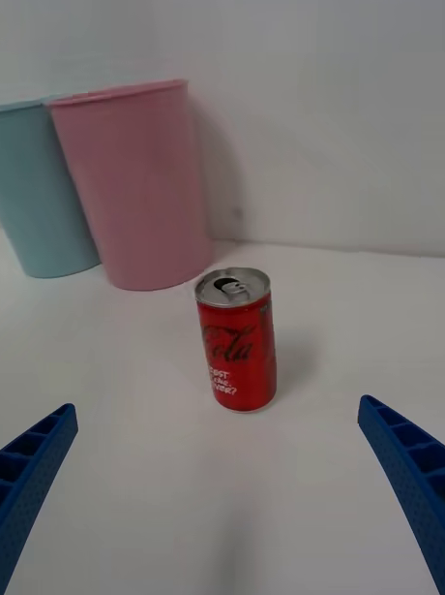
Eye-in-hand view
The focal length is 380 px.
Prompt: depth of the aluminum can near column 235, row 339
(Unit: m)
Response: 0.255 m

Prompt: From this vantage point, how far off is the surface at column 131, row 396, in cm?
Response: 32.6 cm

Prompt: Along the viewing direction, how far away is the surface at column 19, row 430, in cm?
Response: 30.7 cm

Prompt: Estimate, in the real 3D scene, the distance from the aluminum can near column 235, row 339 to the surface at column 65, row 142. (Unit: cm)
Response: 30.7 cm

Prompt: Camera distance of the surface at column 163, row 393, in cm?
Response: 32.4 cm

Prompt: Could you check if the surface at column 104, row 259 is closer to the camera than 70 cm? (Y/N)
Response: Y

